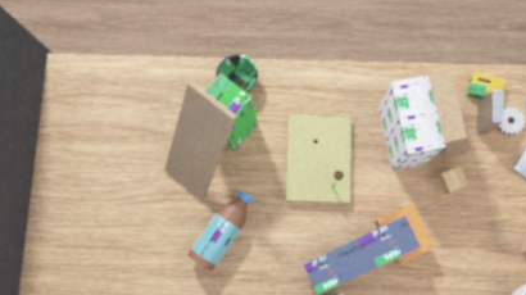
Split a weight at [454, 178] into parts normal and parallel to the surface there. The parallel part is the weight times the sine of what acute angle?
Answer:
0°.
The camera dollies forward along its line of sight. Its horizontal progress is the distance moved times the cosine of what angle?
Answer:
76°.
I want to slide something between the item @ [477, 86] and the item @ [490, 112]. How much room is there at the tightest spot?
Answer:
0.009 m.
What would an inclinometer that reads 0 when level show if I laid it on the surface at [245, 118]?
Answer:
90°.
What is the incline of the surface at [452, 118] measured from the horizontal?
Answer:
19°.
